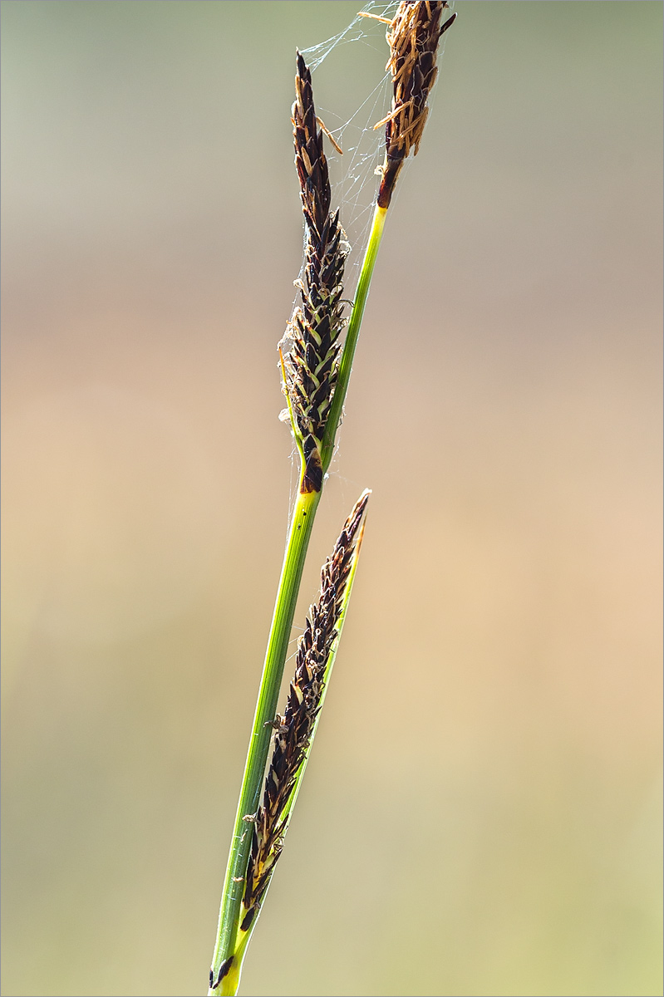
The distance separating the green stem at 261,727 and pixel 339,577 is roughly 0.9 centimetres.
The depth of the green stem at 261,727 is 4.1 centimetres.
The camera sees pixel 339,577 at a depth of 4.0 centimetres.
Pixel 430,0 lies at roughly 3.8 centimetres from the camera.
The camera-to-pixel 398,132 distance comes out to 3.9 centimetres.
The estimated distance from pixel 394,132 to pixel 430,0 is 0.7 centimetres.
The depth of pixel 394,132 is 3.9 centimetres.
